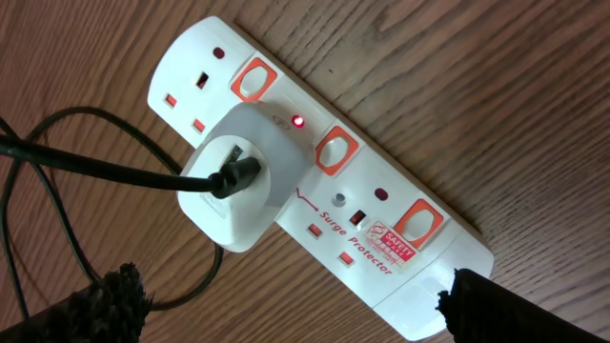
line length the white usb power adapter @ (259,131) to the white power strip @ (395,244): 8.7 centimeters
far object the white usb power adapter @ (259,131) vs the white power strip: the white power strip
